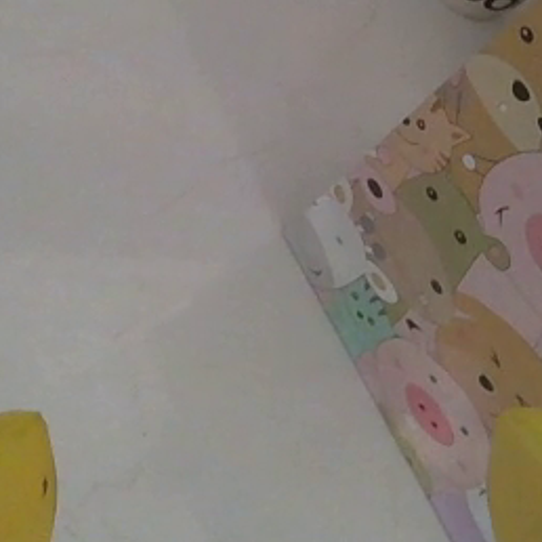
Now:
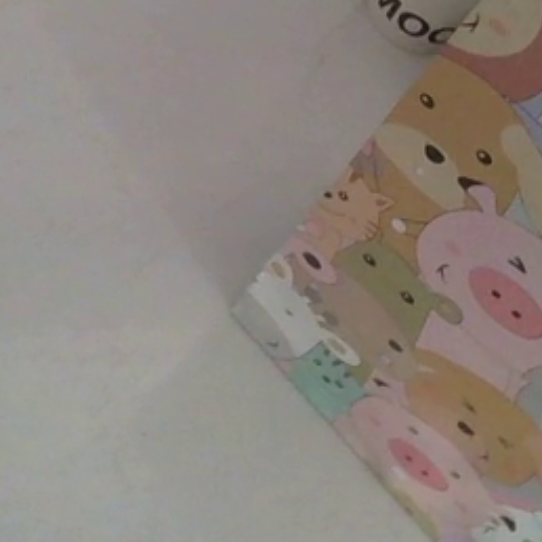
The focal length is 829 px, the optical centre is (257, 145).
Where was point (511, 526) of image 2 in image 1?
hidden
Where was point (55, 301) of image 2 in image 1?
[90, 211]
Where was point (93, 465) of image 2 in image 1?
[111, 373]
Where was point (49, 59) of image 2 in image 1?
out of view
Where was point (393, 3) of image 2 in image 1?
out of view
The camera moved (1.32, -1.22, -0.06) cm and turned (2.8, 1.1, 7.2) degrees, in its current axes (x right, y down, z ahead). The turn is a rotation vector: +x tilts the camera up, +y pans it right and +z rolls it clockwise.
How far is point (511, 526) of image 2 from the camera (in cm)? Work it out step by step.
Same point in image 1: hidden, so can't triangulate
Depth ≈ 31.1 cm
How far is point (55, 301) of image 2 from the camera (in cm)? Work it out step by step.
Same point in image 1: (90, 211)
Lens distortion: small
With the camera's turn undone = (90, 211) rotated by (-2.8, -1.1, -7.2) degrees = (85, 274)
Parallax in x = 85 − 55 = 30 px
Pixels from centre = 85 − 257 = -172 px
Depth = (focal length × move right − pixels from centre × move ahead) ÷ parallax = (829 × 1.32 − (-172) × (-0.06)) ÷ 30 = (1094.28 − 10.32) ÷ 30 = 1083.96 ÷ 30 = 36.1 cm
